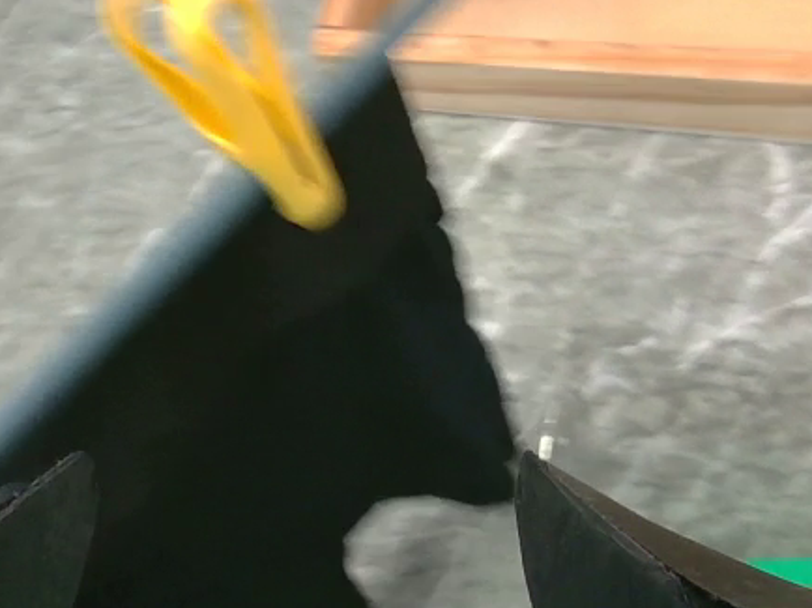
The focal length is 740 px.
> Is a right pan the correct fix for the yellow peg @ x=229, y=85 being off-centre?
no
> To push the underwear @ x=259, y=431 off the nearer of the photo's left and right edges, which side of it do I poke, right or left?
right
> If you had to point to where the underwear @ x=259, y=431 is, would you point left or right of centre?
left
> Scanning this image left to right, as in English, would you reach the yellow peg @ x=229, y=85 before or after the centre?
before
